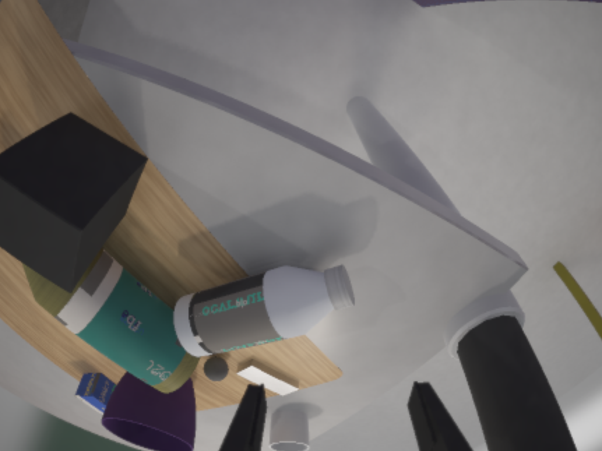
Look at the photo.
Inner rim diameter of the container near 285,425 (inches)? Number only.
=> 2.0
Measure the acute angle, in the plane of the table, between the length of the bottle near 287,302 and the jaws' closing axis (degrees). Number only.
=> 21
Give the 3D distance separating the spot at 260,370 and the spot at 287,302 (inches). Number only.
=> 6.1
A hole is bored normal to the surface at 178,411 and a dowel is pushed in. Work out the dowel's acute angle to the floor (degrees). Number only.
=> 6
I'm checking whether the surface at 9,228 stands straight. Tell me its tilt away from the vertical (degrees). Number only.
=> 90
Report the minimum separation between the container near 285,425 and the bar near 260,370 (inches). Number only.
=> 2.6
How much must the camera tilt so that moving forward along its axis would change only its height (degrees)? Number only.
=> 34
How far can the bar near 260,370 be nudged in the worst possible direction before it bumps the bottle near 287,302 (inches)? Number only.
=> 2.8
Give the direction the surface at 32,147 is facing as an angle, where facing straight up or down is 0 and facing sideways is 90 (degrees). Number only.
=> 90
